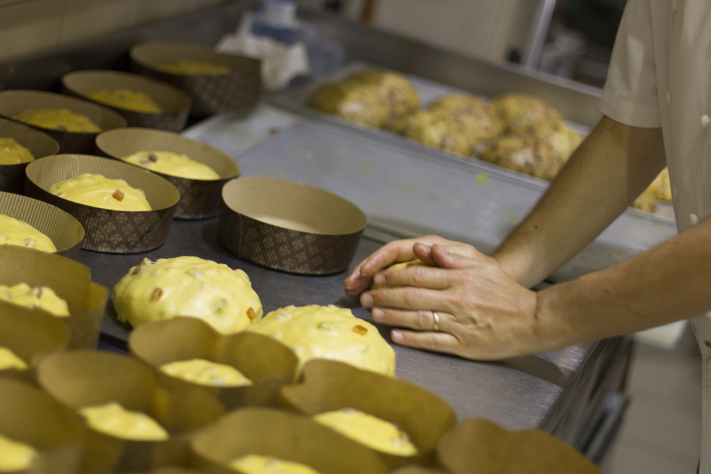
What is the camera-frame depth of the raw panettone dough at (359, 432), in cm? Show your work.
Edge pixels: (315, 415), (415, 454)
True size parallel to the image plane ≈ 10.2 cm
Size in pixels = sqrt((415 - 315)^2 + (454 - 415)^2) = 107 px
Focal length ≈ 1480 px
Distance from the camera = focal length * true size / size in pixels = 1480 * 10.2 / 107 = 141.1 cm
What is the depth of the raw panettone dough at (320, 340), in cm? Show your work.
Edge pixels: (245, 329), (390, 346)
True size parallel to the image plane ≈ 14.7 cm
Size in pixels = sqrt((390 - 245)^2 + (346 - 329)^2) = 146 px
Distance from the camera = focal length * true size / size in pixels = 1480 * 14.7 / 146 = 149.0 cm
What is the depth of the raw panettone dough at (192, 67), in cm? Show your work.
Edge pixels: (155, 67), (229, 67)
True size parallel to the image plane ≈ 10.4 cm
Size in pixels = 229 - 155 = 74 px
Distance from the camera = focal length * true size / size in pixels = 1480 * 10.4 / 74 = 208.0 cm
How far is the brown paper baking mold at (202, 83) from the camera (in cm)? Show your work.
Edge pixels: (131, 69), (260, 87)
True size parallel to the image plane ≈ 17.8 cm
Size in pixels = sqrt((260 - 131)^2 + (87 - 69)^2) = 130 px
Distance from the camera = focal length * true size / size in pixels = 1480 * 17.8 / 130 = 202.6 cm
